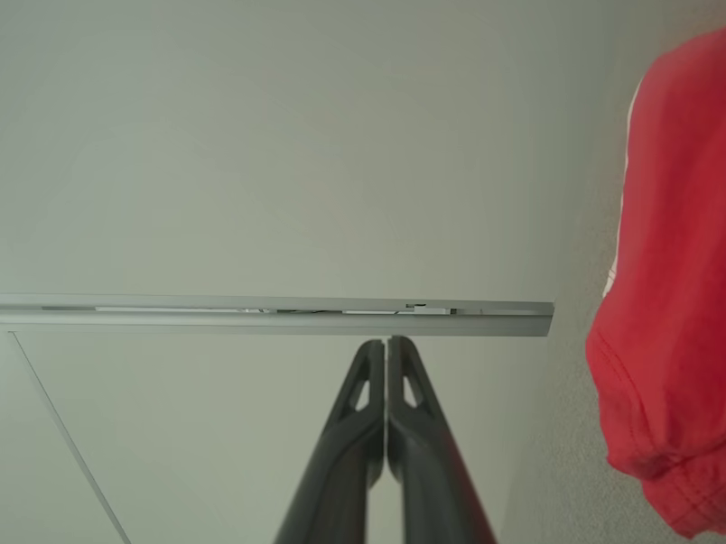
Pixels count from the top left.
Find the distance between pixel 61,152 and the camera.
693 millimeters.

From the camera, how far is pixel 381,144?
654 millimeters.

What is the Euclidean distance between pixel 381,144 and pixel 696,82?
524 millimeters.

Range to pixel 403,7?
574 millimeters.

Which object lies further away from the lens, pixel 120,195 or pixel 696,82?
Pixel 120,195.

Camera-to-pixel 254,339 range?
826 millimeters.

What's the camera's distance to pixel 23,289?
811 millimeters.

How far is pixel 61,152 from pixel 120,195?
98 millimeters.

